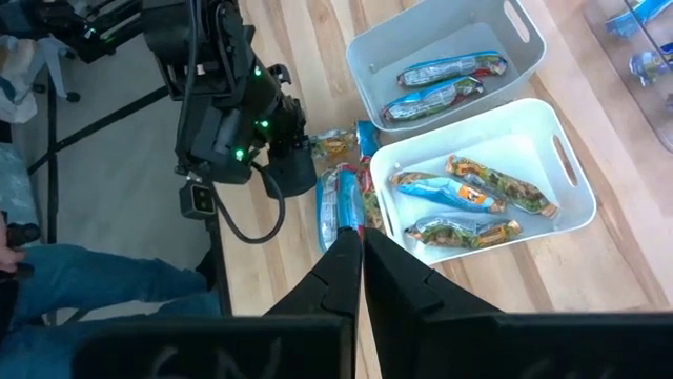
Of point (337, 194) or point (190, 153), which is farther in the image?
point (337, 194)

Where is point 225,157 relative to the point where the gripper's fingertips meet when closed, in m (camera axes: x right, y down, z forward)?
(-0.105, -0.044, 0.188)

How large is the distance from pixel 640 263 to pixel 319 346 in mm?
453

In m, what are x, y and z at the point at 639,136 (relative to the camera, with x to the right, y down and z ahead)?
(0.338, -0.056, 0.376)

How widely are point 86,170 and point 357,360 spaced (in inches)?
82.56

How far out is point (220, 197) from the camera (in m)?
0.549

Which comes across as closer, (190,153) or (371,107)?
(190,153)

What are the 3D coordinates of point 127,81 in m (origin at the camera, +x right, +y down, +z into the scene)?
(-1.197, -0.608, 1.965)

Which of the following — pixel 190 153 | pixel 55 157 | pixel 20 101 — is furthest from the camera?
pixel 20 101

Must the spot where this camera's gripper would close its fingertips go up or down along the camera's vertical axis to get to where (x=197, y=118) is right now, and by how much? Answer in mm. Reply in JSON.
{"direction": "up", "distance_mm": 76}

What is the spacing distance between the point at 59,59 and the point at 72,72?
0.106 m

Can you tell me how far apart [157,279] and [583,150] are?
4.130 ft

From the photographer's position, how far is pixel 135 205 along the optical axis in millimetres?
1742

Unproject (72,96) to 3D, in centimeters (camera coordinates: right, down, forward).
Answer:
(-159.3, -54.8, 205.5)

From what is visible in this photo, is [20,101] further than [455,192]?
Yes

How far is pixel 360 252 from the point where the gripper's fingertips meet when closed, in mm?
23

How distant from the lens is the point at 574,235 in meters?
0.376

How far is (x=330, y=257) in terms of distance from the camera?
8.2 centimetres

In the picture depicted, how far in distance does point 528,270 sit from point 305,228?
0.282 m

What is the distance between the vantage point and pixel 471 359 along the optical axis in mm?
41

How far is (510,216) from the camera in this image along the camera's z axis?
38.5 centimetres

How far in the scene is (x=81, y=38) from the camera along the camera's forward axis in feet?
2.280

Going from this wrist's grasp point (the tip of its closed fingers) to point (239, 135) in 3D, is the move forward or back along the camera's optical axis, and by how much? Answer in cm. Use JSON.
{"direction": "forward", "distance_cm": 19.6}

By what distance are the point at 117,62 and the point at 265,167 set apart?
2.156 metres

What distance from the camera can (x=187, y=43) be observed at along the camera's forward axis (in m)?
0.267

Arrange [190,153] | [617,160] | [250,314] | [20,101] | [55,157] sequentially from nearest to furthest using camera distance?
1. [190,153]
2. [617,160]
3. [250,314]
4. [55,157]
5. [20,101]

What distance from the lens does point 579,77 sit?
1.342 ft
